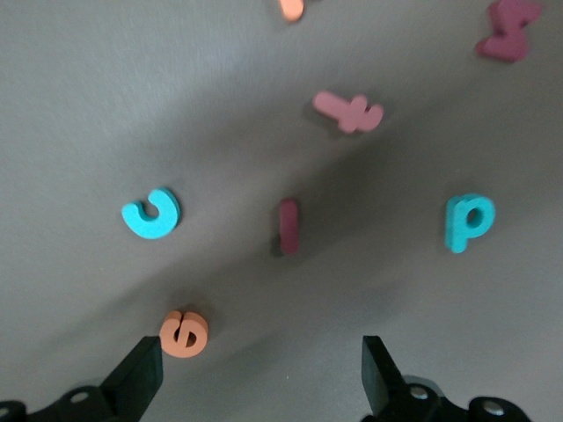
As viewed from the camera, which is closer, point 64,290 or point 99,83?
point 99,83

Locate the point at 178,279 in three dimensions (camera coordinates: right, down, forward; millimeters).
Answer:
(-56, 34, 180)

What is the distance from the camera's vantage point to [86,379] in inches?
7.49

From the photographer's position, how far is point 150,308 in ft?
0.600

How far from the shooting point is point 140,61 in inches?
5.82

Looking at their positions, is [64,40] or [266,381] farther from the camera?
[266,381]

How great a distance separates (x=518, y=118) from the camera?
18.0 cm

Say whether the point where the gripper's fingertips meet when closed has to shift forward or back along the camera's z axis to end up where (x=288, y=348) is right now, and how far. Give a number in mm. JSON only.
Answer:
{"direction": "forward", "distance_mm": 39}

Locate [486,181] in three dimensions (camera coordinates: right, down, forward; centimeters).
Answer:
(11.3, -1.9, 18.9)

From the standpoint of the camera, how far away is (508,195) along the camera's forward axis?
19.4 centimetres

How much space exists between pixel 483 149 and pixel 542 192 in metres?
0.050

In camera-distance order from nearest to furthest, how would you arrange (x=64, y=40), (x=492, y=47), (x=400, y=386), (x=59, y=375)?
(x=400, y=386) → (x=64, y=40) → (x=492, y=47) → (x=59, y=375)

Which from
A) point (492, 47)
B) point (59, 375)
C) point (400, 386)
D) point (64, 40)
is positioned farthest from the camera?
point (59, 375)

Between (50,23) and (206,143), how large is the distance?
7.8 cm

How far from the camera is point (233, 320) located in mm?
192

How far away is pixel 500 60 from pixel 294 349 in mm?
192

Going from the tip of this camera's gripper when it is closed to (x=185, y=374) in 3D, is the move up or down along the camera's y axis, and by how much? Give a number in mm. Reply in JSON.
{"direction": "down", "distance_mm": 31}

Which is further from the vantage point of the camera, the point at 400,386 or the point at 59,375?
the point at 59,375

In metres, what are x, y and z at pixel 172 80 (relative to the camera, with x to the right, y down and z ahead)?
(-0.050, -0.060, 0.152)

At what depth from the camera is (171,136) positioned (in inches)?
6.25

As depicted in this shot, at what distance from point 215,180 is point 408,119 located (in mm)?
102

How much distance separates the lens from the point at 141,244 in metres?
0.172

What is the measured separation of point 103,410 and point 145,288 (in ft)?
0.284

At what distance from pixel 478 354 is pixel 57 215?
0.264 metres

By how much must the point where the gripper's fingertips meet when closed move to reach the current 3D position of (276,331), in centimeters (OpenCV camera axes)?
(0.6, 0.5, 3.4)

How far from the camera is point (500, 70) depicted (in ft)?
0.562

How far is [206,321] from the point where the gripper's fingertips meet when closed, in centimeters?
4.2
